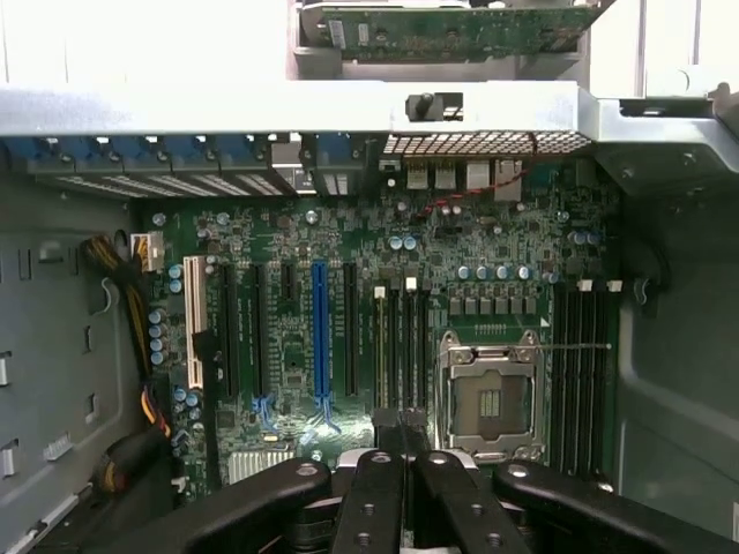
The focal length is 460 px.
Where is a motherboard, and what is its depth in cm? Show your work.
Pixel: (401, 302)
Edge pixels: (150, 345), (608, 308)
Size in the image = sqrt((608 - 150)^2 + (345 - 308)^2) = 459 px
True size: about 31.2 cm
Depth = focal length * true size / size in the image = 460 * 31.2 / 459 = 31.3 cm
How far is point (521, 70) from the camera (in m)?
0.310
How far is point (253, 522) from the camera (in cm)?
8.4
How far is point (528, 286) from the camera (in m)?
0.313
